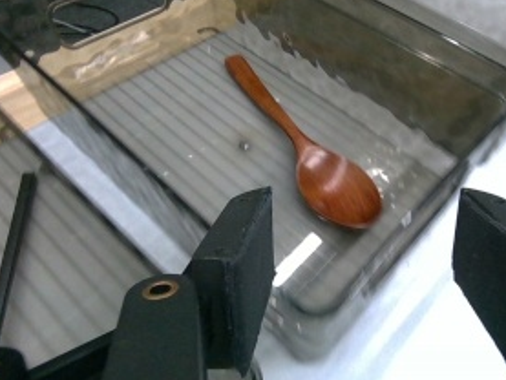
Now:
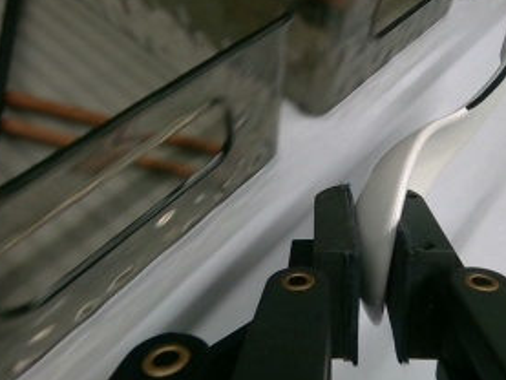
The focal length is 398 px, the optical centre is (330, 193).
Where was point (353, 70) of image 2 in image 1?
[349, 315]
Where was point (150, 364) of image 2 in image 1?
on the gripper
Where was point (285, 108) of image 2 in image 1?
[279, 348]
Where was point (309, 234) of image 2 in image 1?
out of view
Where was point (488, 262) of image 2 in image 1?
out of view
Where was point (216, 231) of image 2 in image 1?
out of view
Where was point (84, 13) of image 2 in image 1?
[83, 237]
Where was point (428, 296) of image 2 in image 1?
on the gripper
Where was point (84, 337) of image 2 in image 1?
out of view
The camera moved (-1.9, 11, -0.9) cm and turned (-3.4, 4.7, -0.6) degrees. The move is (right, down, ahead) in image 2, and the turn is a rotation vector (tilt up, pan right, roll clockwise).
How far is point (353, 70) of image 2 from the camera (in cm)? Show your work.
Match in image 1: (349, 315)
Lens distortion: small
With the camera's turn undone = (349, 315) rotated by (3.4, -4.7, 0.6) degrees = (315, 290)
Parallax in y = 290 - 70 = 220 px
Pixels from centre = 290 - 193 = 97 px
Depth = (focal length · move down - pixels from centre · move ahead) / parallax = (398 · 11 - 97 · (-0.9)) / 220 = (4378 - (-87.3)) / 220 = 4465.3 / 220 = 20.3 cm
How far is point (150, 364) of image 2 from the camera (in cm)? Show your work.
Match in image 1: it moves with the camera, so can't triangulate
Depth by eye ≈ 5.6 cm
